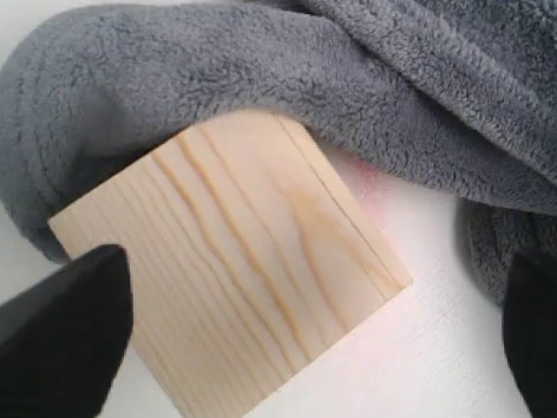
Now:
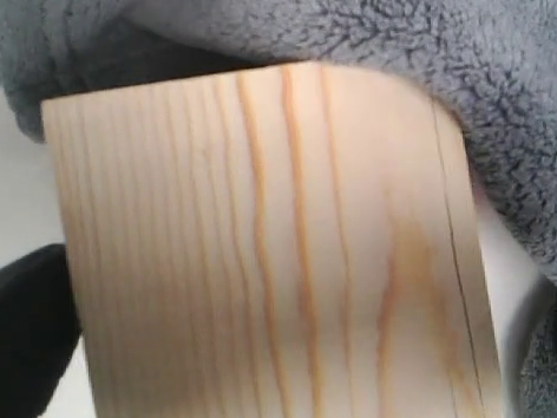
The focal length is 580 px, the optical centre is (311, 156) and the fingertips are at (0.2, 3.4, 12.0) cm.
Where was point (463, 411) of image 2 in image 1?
[381, 284]
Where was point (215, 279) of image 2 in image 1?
[194, 276]
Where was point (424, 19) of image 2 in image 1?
[235, 73]
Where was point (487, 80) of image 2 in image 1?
[289, 89]
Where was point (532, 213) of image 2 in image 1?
[373, 150]
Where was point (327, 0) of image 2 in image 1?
[180, 88]
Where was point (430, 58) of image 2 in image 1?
[250, 92]
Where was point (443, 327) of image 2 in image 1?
[343, 239]
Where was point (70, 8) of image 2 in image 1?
[44, 166]
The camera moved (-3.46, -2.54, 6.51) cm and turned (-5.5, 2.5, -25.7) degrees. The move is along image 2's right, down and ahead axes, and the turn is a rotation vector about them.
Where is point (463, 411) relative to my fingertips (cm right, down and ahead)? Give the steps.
Match in image 1: (381, 284)
Lens distortion: small
Without the rotation = (381, 284) rotated by (5.5, -2.5, 25.7) degrees = (306, 240)
Shift in y = 240 - 411 = -171 px
Pixels from centre = 240 - 156 = 84 px
Depth = (focal length * move down - pixels from centre * move ahead) / shift = (580 * (-2.54) - 84 * 6.51) / (-171) = (-1473.2 - 546.84) / (-171) = -2020.04 / (-171) = 11.8 cm
Right of the camera = (x - centre x) * depth / focal length = (463 - 311) * 11.8 / 580 = 3.1 cm
Down from the camera = (y - centre y) * depth / focal length = (411 - 156) * 11.8 / 580 = 5.2 cm
Offset = (right, down, depth) - fingertips = (3.1, 5.2, 11.8) - (0.2, 3.4, 12.0) = (2.9, 1.8, -0.2) cm
If I closed now, would that point be between the fingertips? maybe
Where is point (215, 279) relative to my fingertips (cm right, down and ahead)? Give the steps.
Match in image 1: (194, 276)
Lens distortion: small
Without the rotation = (194, 276) rotated by (5.5, -2.5, 25.7) degrees = (141, 154)
Shift in y = 154 - 279 = -125 px
Pixels from centre = 154 - 156 = -2 px
Depth = (focal length * move down - pixels from centre * move ahead) / shift = (580 * (-2.54) - (-2) * 6.51) / (-125) = (-1473.2 - (-13.02)) / (-125) = -1460.18 / (-125) = 11.7 cm
Right of the camera = (x - centre x) * depth / focal length = (215 - 311) * 11.7 / 580 = -1.9 cm
Down from the camera = (y - centre y) * depth / focal length = (279 - 156) * 11.7 / 580 = 2.5 cm
Offset = (right, down, depth) - fingertips = (-1.9, 2.5, 11.7) - (0.2, 3.4, 12.0) = (-2.1, -0.9, -0.3) cm
If I closed now, would that point be between the fingertips? maybe
